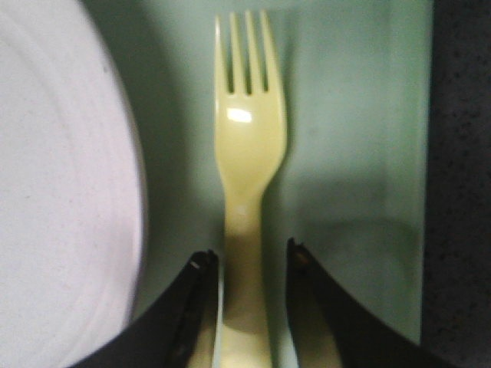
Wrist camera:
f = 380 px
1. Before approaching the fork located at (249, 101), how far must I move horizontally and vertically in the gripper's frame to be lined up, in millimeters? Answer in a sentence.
In gripper coordinates, pointing the fingers straight at the fork located at (249, 101) calls for a shift of 1 mm left and 50 mm up.
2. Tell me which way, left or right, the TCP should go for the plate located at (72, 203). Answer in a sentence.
To bring the tool in line with the plate located at (72, 203), nudge it left.
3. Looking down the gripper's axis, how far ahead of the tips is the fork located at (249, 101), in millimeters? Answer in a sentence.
Ignoring sideways offset, the fork located at (249, 101) is ahead of the fingertips along the gripper's axis by 26 mm.
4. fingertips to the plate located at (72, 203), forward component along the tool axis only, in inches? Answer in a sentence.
Measured along the approach axis, the fingertips are short of the plate located at (72, 203) by 1.3 in.
